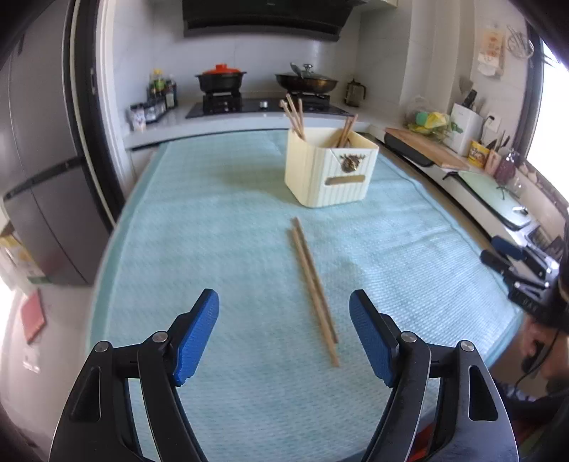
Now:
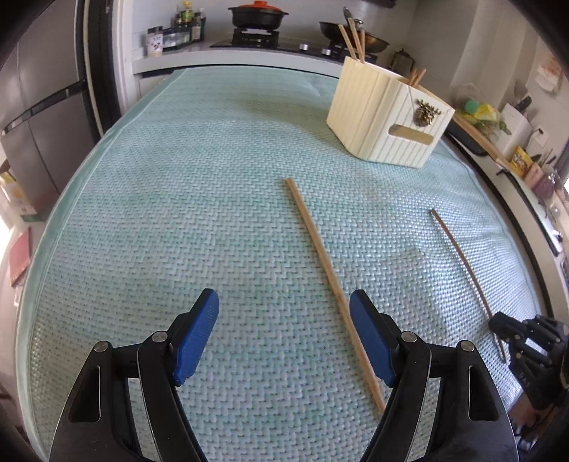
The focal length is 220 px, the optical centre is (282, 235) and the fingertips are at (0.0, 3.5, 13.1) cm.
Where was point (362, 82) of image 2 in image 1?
[299, 153]
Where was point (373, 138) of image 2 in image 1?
[315, 192]
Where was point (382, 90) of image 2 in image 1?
[313, 157]
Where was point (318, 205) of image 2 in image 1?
[280, 249]
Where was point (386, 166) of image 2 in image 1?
[331, 207]
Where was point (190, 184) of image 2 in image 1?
[199, 247]
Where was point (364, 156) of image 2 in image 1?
[312, 205]
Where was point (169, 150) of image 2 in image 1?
[178, 224]
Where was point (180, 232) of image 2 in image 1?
[201, 278]
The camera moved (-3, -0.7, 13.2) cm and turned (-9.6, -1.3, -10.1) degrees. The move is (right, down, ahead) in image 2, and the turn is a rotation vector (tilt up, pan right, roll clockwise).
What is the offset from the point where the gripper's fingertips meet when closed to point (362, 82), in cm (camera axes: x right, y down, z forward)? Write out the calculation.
Match in image 1: (299, 153)
Lens distortion: too large to triangulate
Estimated depth ≈ 21.9 cm
Right of the camera ≈ 10.2 cm
Down from the camera ≈ -19.6 cm
From the fingertips = (right, down, depth) − fingertips = (10.2, -19.6, 21.9) − (0.0, 3.5, 13.1) = (10.2, -23.1, 8.8) cm
Between the fingers? no
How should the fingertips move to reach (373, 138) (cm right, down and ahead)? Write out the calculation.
Match in image 1: (315, 192)
Lens distortion: too large to triangulate
Estimated depth ≈ 24.8 cm
Right of the camera ≈ 11.8 cm
Down from the camera ≈ -12.6 cm
From the fingertips = (right, down, depth) − fingertips = (11.8, -12.6, 24.8) − (0.0, 3.5, 13.1) = (11.8, -16.1, 11.7) cm
Between the fingers? no
